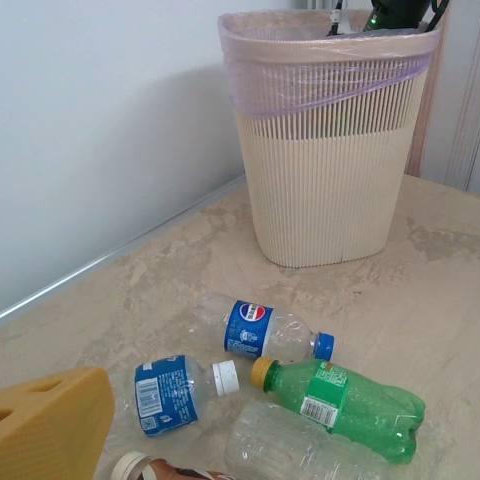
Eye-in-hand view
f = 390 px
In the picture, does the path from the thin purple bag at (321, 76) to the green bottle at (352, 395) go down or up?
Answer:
down
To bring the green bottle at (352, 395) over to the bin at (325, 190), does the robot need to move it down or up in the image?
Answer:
up
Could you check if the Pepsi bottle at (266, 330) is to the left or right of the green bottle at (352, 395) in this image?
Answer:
left
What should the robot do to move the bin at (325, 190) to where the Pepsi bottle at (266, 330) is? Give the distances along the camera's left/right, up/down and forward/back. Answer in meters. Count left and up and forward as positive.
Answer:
(0.067, -0.154, -0.080)
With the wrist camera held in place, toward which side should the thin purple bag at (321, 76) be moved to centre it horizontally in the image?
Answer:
left
